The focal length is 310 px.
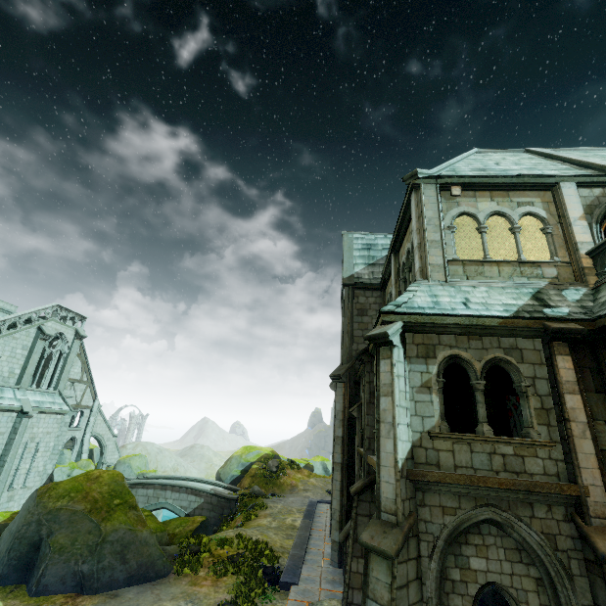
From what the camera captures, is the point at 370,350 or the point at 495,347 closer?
the point at 495,347

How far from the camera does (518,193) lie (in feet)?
34.5

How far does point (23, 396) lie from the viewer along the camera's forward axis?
21976 mm

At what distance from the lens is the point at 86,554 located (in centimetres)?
1168

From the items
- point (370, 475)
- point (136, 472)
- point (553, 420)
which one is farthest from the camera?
point (136, 472)

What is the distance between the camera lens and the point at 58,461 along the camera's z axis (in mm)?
25425

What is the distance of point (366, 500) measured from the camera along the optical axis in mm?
9394

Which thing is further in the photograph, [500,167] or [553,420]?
[500,167]

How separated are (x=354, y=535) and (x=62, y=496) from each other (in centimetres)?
1235

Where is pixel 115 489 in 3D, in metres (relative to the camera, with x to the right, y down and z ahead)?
(-8.66, 8.58, 14.47)

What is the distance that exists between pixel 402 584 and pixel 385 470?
187 cm

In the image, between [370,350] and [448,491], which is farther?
[370,350]

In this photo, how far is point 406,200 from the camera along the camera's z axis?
11.7 meters

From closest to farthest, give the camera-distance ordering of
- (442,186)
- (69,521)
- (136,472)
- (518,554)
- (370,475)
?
(518,554) < (370,475) < (442,186) < (69,521) < (136,472)

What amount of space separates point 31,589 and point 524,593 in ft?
49.1

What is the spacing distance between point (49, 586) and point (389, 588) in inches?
496

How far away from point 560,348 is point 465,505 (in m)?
4.19

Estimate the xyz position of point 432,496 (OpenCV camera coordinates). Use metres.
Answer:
(2.74, 4.10, 6.64)

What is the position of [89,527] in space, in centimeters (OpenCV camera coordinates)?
(-841, 885, 1239)

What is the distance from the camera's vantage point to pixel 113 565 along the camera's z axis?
466 inches

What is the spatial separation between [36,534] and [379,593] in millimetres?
13766

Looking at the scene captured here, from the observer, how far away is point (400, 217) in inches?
498

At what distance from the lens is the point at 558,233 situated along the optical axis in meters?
9.81
